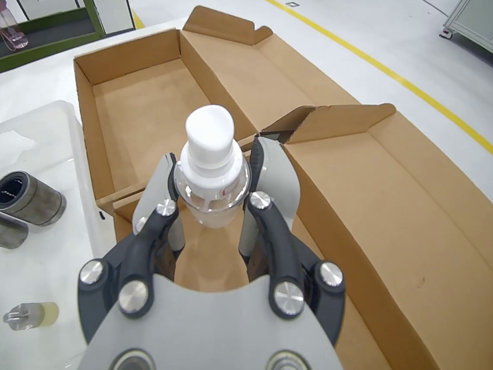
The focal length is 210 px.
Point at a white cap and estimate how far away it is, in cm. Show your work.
Pixel: (211, 158)
Endpoints: (198, 109), (219, 189)
Size in the image = √((219 − 198)² + (189 − 109)²) = 83 px
True size ≈ 3.4 cm
Distance = focal length × true size / size in the image = 210 × 3.4 / 83 = 8.6 cm
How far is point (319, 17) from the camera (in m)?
1.98
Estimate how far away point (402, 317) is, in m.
0.17
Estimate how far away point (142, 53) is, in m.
0.43
